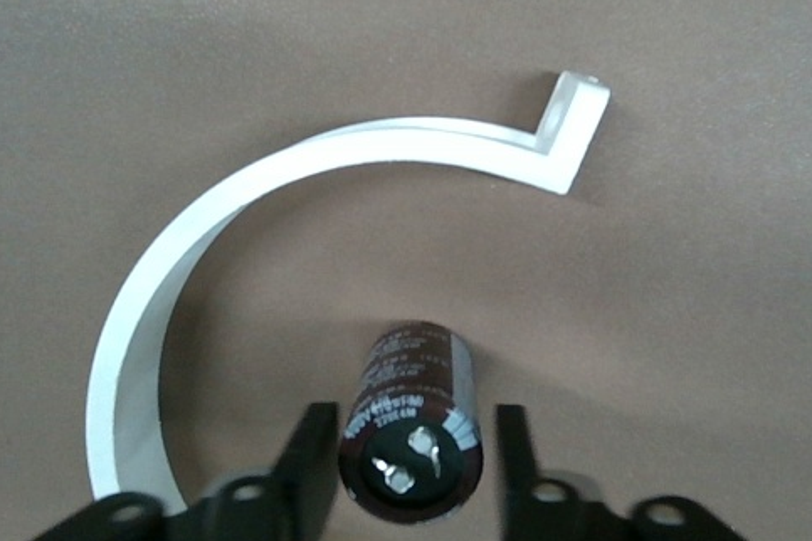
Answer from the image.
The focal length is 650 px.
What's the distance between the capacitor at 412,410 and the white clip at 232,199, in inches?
2.3 in.
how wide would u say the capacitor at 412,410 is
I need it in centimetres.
2.7 cm.
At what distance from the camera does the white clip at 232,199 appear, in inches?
5.5 in.
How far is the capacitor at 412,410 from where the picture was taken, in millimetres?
129 mm.
